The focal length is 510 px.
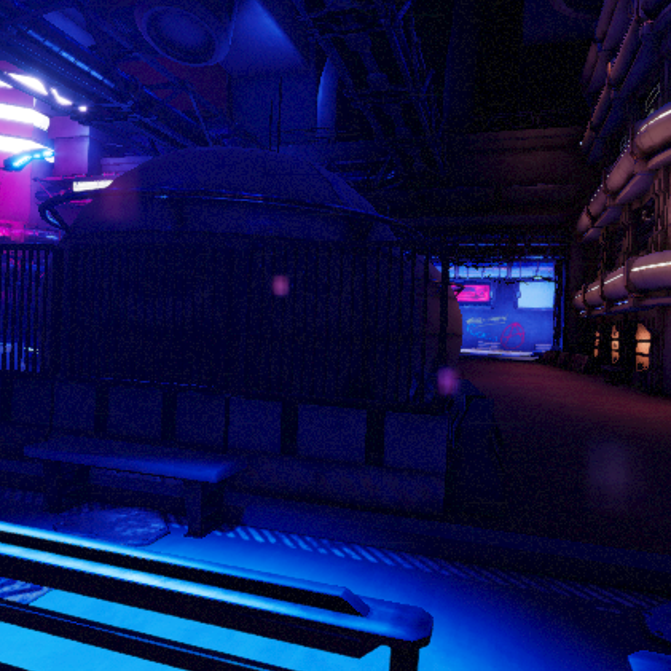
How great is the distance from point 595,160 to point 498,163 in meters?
5.74

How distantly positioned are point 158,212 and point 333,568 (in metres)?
6.03

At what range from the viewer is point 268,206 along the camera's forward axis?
8161 millimetres

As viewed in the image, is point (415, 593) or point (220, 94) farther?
point (220, 94)

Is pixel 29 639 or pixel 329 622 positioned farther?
pixel 29 639

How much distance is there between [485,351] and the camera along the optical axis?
4810 centimetres

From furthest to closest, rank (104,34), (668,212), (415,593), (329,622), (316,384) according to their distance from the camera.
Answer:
(104,34) → (668,212) → (316,384) → (415,593) → (329,622)

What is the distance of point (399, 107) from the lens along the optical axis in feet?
66.8

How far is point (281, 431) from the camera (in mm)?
5802

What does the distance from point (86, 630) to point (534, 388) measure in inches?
703

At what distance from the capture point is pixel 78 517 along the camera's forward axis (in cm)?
510

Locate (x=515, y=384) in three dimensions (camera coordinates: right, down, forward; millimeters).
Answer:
(6547, 1775, 18290)

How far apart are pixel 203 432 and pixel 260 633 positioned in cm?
521

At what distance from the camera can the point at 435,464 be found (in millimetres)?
5238

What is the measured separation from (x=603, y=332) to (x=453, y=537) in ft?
83.2

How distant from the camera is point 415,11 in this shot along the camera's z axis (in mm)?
46212

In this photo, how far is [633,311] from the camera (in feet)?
67.8

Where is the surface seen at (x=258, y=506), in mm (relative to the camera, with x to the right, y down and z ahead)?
(-763, 1717, 5210)

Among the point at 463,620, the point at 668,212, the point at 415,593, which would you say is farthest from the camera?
the point at 668,212

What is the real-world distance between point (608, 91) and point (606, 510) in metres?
23.7

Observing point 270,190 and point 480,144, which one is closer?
point 270,190

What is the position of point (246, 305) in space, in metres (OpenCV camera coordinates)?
(-1.03, -0.36, 5.99)

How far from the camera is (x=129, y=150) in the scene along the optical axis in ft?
157
